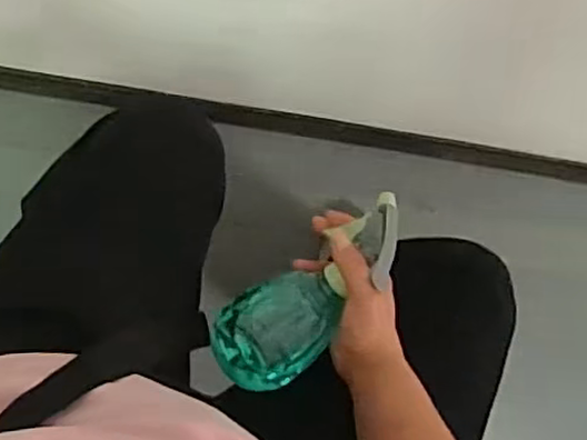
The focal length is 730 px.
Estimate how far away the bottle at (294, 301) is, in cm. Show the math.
Endpoints: (217, 366), (398, 236)
Physical size ≈ 18.8 cm
Size in pixels = √((398 − 217)² + (366 − 236)²) = 223 px
Distance from the camera = focal length × physical size ÷ size in pixels = 730 × 18.8 ÷ 223 = 61.5 cm
